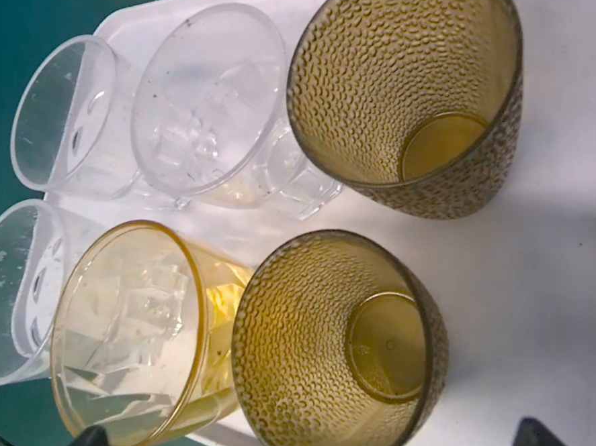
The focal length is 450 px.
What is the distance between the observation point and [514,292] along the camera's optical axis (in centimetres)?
20.3

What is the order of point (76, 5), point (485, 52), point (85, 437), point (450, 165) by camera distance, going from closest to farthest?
point (85, 437) < point (450, 165) < point (485, 52) < point (76, 5)

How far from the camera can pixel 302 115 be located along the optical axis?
0.537 ft

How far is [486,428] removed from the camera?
19.8 cm

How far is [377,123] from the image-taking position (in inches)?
8.35

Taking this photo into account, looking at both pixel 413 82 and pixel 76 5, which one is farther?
pixel 76 5

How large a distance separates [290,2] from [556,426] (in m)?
0.267

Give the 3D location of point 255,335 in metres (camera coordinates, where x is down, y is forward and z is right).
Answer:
(0.040, 0.177, -0.017)

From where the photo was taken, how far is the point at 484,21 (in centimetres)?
15.3

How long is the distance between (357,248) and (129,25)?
1.028 feet

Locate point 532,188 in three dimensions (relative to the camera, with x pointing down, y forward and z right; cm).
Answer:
(-1.6, 20.9, 10.8)

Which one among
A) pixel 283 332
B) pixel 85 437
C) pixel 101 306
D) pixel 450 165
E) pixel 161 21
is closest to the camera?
pixel 85 437

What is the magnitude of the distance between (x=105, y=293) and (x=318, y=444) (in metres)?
0.117

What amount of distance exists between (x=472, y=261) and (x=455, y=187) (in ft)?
0.260

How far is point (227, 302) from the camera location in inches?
7.10

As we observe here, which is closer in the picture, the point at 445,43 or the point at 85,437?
the point at 85,437

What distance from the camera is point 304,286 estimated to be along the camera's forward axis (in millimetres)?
195

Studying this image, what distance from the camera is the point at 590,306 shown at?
18.9 centimetres

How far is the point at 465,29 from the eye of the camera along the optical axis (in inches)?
6.53

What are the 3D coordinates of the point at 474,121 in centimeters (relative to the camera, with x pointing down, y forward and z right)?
(-4.7, 21.8, 8.5)

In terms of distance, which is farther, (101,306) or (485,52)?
(101,306)

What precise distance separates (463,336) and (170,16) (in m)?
0.308

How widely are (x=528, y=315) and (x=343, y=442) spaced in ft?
0.315
